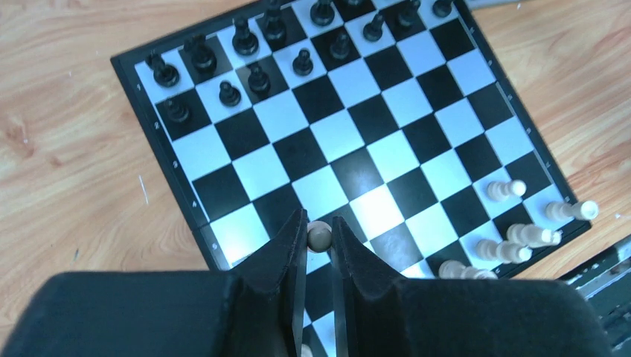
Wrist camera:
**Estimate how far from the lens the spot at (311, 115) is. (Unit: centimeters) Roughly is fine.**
24 centimeters

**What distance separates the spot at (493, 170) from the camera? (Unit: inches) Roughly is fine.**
10 inches

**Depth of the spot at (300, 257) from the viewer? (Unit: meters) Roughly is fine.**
0.10 meters

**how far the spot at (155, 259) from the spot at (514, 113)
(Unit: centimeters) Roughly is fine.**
30 centimeters

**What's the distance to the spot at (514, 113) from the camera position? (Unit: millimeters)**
263 millimeters

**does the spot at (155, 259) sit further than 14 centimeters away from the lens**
yes

